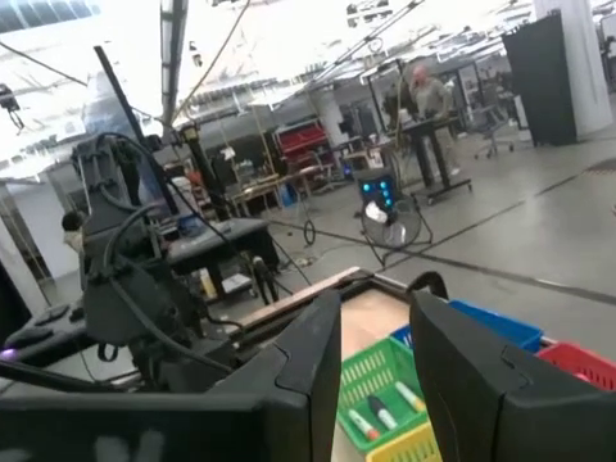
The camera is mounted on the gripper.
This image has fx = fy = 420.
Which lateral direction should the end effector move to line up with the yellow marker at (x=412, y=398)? Right.
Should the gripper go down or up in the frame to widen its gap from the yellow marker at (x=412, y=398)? Up.
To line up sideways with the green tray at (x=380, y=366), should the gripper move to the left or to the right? Right.
